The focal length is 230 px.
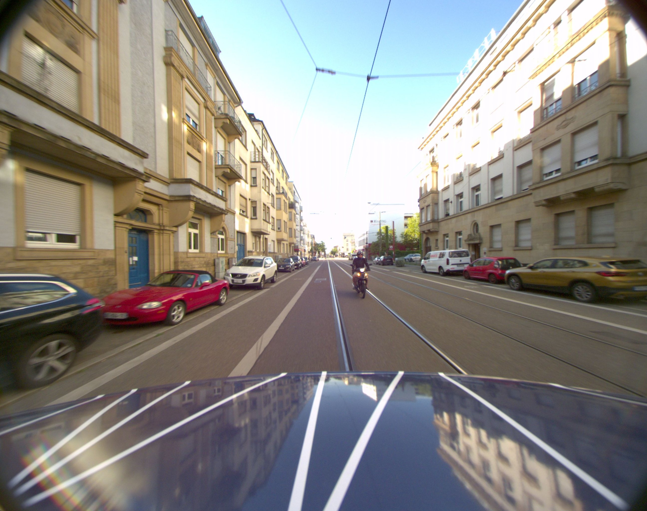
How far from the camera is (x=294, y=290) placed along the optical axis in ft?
37.7

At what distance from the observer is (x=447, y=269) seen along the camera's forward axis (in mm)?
16413

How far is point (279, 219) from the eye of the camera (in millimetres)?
33486

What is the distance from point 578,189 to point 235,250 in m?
20.8

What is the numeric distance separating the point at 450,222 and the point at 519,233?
326 inches

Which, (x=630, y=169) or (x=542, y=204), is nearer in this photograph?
(x=630, y=169)

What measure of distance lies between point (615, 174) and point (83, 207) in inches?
767

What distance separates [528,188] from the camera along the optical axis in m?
14.5

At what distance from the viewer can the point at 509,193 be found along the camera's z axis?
51.2 feet

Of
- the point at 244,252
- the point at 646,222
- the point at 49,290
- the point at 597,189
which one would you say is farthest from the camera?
the point at 244,252

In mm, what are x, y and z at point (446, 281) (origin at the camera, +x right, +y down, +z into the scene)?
(7576, 1481, 14091)

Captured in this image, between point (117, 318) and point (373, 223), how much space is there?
226ft

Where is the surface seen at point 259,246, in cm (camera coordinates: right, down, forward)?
(-733, -131, 2545)

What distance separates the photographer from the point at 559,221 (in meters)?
12.5

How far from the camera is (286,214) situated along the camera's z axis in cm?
3551

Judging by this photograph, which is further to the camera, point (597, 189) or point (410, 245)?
point (410, 245)

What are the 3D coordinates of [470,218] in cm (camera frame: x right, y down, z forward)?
(1275, -349, 1993)

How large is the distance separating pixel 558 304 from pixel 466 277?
266 inches

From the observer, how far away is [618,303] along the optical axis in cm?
779

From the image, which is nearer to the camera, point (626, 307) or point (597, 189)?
point (626, 307)

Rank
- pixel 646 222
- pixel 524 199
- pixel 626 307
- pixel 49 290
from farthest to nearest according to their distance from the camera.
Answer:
1. pixel 524 199
2. pixel 646 222
3. pixel 626 307
4. pixel 49 290

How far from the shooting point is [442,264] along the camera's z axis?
16990 millimetres

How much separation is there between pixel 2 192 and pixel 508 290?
1731 centimetres
